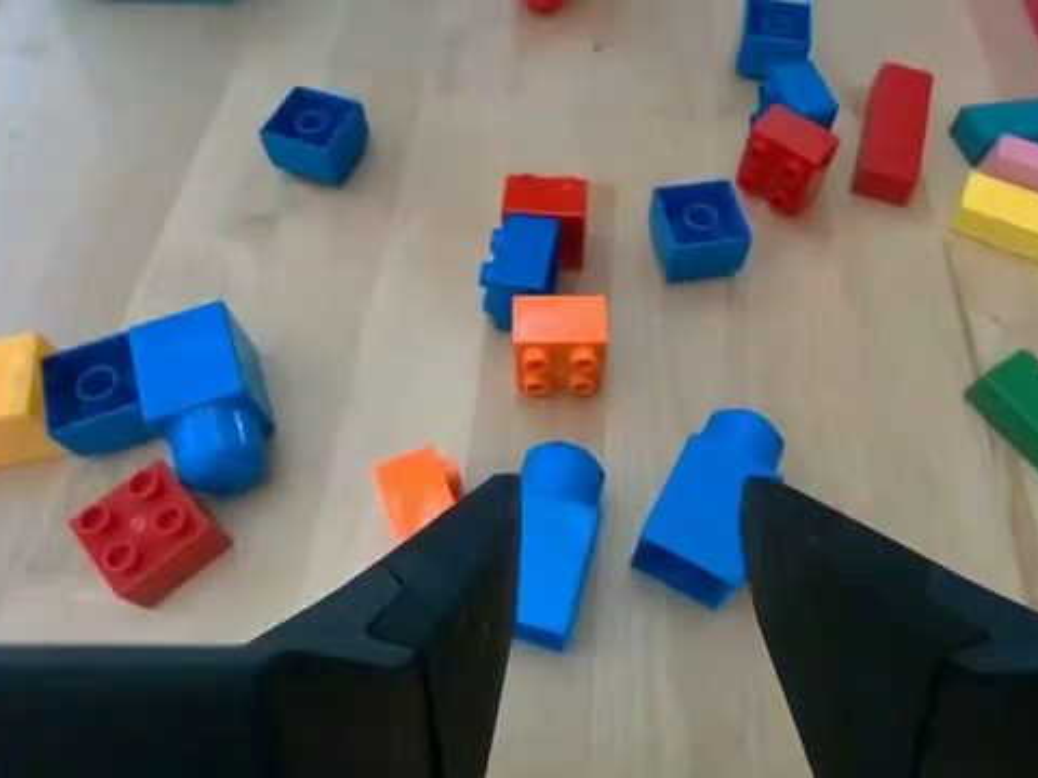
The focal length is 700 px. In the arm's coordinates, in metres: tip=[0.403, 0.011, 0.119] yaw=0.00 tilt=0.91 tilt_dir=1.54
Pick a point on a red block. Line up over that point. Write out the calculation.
Red block: at (152, 539)
Where the gripper would land: (589, 673)
Gap right in the image ≈ -0.132 m
Gap up in the image ≈ 0.033 m
Image right, in the arm's axes = (cos(yaw), sin(yaw)) = (cos(0.00), sin(0.00)) = (1.000, 0.000)
Image up, in the arm's axes = (-sin(yaw), cos(yaw)) = (0.000, 1.000)
Move = gap right × image right + gap up × image up = -0.132 × (1.000, 0.000) + 0.033 × (0.000, 1.000) = (-0.132, 0.033) m
Goal = tip + move = (0.403, 0.011) + (-0.132, 0.033) = (0.271, 0.044) m
Distance to move = √((-0.132)² + 0.033²) = 0.136 m
Lined up before moving (within 0.02 m)? 0.136 ≥ 0.02, so no
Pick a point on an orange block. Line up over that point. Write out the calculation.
Orange block: at (559, 320)
Where the gripper would land: (589, 673)
Gap right in the image ≈ -0.010 m
Gap up in the image ≈ 0.104 m
Image right, in the arm's axes = (cos(yaw), sin(yaw)) = (cos(0.00), sin(0.00)) = (1.000, 0.000)
Image up, in the arm's axes = (-sin(yaw), cos(yaw)) = (0.000, 1.000)
Move = gap right × image right + gap up × image up = -0.010 × (1.000, 0.000) + 0.104 × (0.000, 1.000) = (-0.010, 0.104) m
Goal = tip + move = (0.403, 0.011) + (-0.010, 0.104) = (0.393, 0.115) m
Distance to move = √((-0.010)² + 0.104²) = 0.104 m
Lined up before moving (within 0.02 m)? 0.104 ≥ 0.02, so no
